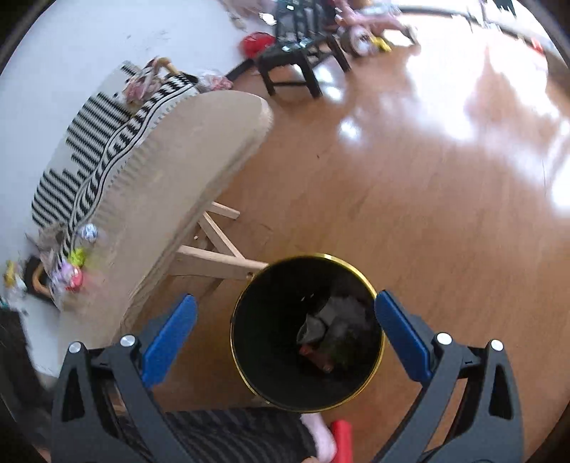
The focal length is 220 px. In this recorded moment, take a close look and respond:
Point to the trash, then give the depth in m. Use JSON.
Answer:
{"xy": [328, 335], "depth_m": 0.470}

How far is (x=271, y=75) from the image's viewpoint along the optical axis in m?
1.338

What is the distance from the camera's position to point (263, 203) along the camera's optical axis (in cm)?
83.5

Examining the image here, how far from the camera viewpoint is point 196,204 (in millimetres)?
214

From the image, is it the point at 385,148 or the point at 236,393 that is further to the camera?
the point at 385,148

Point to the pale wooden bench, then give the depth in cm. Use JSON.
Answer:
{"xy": [185, 171], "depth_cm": 25.5}

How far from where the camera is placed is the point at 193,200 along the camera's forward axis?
0.703ft

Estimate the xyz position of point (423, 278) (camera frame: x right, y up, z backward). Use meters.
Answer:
(0.360, -0.120, -0.488)

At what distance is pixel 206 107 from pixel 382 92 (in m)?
0.903

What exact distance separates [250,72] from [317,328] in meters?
2.239

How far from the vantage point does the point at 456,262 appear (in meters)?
0.457

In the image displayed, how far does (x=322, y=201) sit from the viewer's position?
2.374 ft

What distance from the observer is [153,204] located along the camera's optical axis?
0.264m

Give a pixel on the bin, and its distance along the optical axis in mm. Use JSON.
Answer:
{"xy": [246, 377], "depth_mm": 294}

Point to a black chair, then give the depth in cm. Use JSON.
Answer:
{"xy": [295, 57], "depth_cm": 83.7}

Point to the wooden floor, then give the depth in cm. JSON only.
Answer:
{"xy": [445, 221], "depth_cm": 51.3}

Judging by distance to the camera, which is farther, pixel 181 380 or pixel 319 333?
pixel 181 380

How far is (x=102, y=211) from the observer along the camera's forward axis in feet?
1.521

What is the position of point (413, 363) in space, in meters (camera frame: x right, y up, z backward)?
(0.048, -0.050, -0.062)

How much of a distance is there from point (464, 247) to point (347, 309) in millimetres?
378

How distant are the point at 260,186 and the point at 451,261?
0.741 m

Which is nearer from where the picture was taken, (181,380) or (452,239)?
(452,239)
